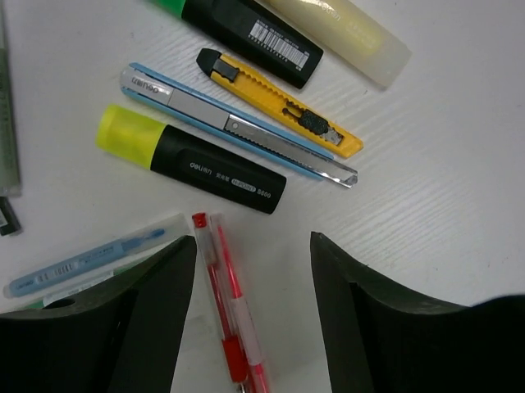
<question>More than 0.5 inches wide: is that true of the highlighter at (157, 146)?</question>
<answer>yes</answer>
